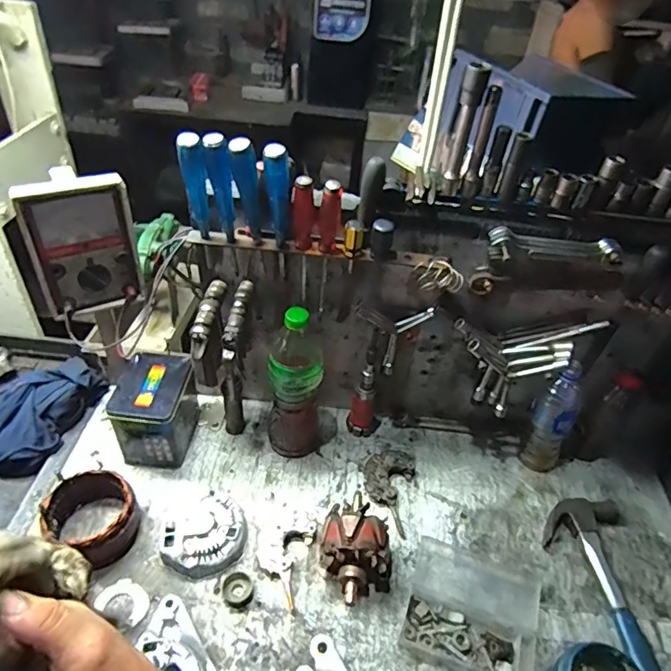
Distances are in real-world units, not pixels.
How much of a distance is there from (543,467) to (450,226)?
450 mm

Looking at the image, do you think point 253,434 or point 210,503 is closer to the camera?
point 210,503

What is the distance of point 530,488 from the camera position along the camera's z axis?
818mm

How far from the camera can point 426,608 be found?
0.661m

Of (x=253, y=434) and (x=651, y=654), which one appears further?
(x=253, y=434)

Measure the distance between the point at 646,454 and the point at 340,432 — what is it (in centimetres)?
50.8

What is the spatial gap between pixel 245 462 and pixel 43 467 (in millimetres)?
309

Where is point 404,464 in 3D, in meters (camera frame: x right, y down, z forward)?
(0.110, 0.207, 0.814)

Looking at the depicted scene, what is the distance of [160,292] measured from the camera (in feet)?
4.070

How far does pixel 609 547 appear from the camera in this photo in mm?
753

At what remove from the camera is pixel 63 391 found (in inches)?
32.89

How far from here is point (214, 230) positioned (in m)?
0.658

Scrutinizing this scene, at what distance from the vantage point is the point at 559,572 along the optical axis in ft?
2.349

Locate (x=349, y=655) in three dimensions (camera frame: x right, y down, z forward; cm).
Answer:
(1.7, 39.1, 62.1)

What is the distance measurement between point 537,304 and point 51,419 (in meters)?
0.772

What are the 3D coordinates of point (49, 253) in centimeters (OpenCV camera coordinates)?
(-35.0, -10.0, 62.2)

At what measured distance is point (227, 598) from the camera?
25.76 inches

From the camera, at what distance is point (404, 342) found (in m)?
0.786

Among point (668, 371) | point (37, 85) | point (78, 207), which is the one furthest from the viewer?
point (37, 85)

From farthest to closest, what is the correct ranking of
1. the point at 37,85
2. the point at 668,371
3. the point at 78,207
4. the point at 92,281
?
1. the point at 37,85
2. the point at 668,371
3. the point at 92,281
4. the point at 78,207

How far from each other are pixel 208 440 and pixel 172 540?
191mm

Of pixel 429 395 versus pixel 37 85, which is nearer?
pixel 429 395

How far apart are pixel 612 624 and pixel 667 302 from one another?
43.2cm
